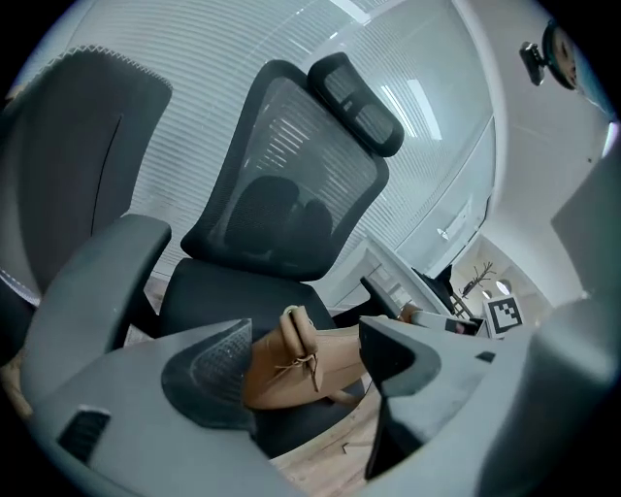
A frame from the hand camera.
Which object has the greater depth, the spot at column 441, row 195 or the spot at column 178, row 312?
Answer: The spot at column 441, row 195
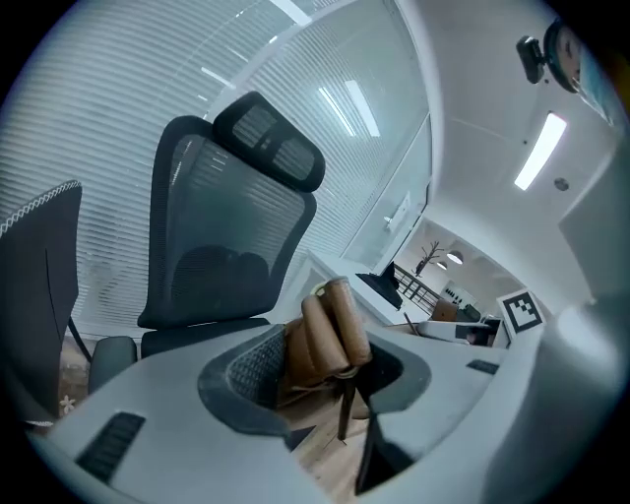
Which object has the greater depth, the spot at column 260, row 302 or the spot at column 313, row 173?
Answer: The spot at column 260, row 302
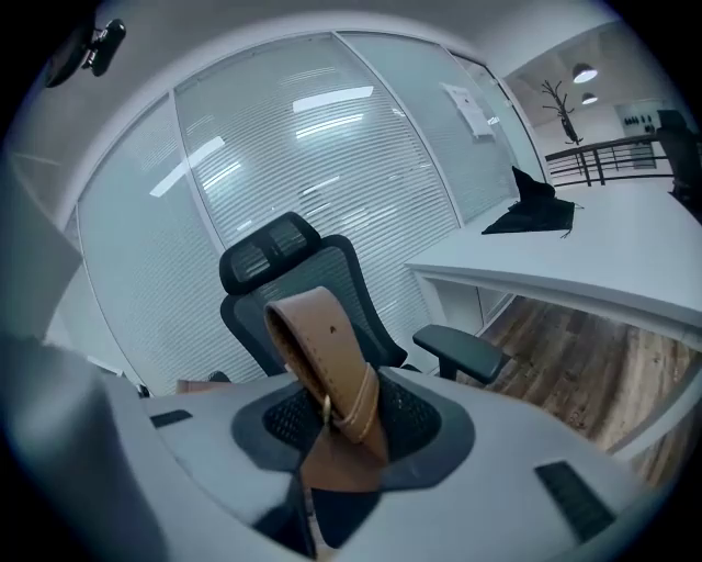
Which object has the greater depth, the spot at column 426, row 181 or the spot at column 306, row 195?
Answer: The spot at column 426, row 181
